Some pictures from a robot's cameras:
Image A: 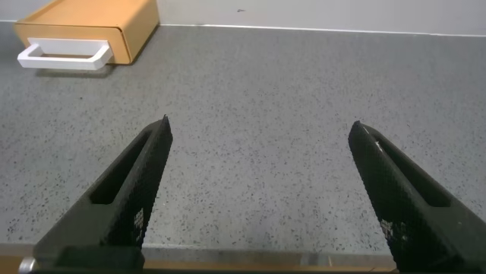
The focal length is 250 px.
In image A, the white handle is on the left.
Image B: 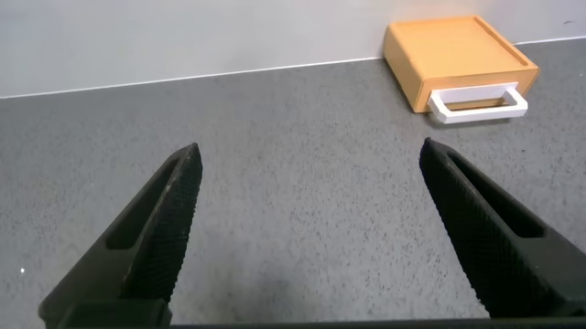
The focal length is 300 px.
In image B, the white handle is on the right.
